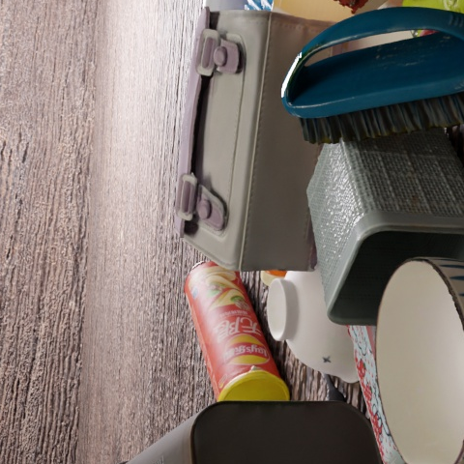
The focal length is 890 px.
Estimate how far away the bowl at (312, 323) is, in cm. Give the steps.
Edges: (289, 271), (346, 382)
Actual size across the view: about 10.2 cm
Size in pixels = sqrt((346 - 289)^2 + (382 - 271)^2) = 125 px
Depth = focal length * actual size / size in pixels = 890 * 10.2 / 125 = 72.6 cm
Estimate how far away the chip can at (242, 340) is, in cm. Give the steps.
Edges: (196, 264), (255, 400)
Actual size across the view: about 15.9 cm
Size in pixels = sqrt((255 - 196)^2 + (400 - 264)^2) = 148 px
Depth = focal length * actual size / size in pixels = 890 * 15.9 / 148 = 95.6 cm
